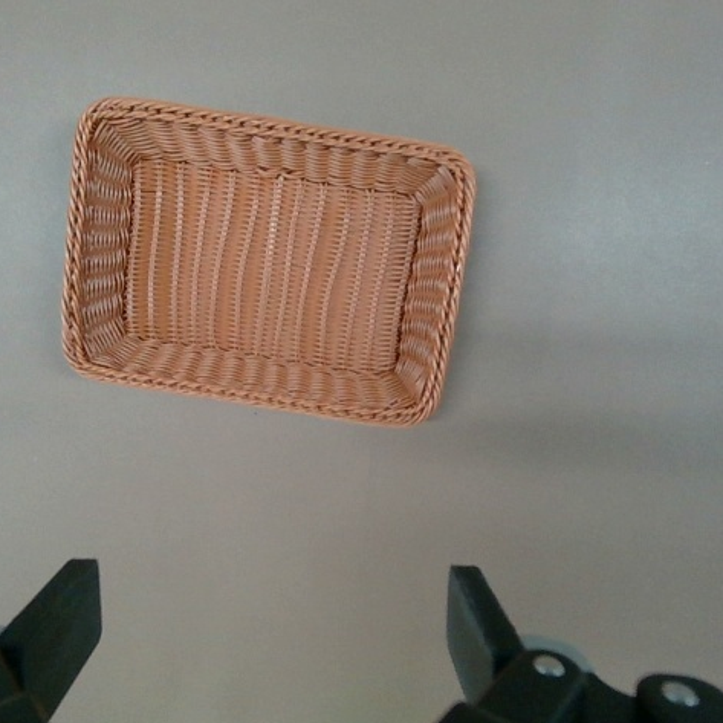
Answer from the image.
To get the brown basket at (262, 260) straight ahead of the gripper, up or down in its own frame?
up
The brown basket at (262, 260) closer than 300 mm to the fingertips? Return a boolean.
false
